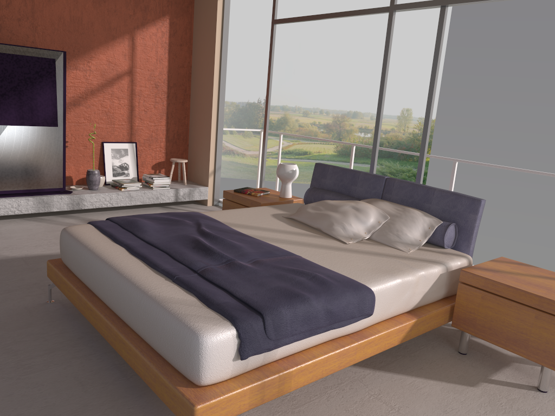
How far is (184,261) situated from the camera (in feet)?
8.66

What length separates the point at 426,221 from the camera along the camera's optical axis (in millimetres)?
3470

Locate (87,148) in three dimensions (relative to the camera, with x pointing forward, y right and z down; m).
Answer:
(6.06, -2.39, -0.75)

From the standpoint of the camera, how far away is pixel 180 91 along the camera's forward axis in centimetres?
671

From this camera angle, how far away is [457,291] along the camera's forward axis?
3.03 m

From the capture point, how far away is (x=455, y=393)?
266cm

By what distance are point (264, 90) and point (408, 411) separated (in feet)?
70.5

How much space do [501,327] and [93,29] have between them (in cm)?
543

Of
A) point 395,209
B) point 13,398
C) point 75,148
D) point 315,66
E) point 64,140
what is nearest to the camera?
point 13,398

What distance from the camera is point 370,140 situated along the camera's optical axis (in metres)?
23.4

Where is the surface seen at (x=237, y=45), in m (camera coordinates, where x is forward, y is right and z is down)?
(22.39, -1.86, -7.56)

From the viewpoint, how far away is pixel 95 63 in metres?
5.90

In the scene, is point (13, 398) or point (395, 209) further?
point (395, 209)

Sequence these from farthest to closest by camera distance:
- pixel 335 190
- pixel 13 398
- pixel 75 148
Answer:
pixel 75 148 > pixel 335 190 > pixel 13 398

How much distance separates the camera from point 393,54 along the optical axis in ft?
74.1

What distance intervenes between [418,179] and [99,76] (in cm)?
409

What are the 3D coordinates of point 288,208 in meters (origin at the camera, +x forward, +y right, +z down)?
(4.31, 0.10, 0.01)

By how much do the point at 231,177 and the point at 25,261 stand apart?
64.7 ft

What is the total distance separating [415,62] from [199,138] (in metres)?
18.6

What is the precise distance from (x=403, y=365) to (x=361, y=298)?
721 millimetres

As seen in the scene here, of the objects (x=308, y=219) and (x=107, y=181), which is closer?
(x=308, y=219)

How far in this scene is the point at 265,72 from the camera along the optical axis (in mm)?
22675

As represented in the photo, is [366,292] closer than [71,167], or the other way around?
[366,292]
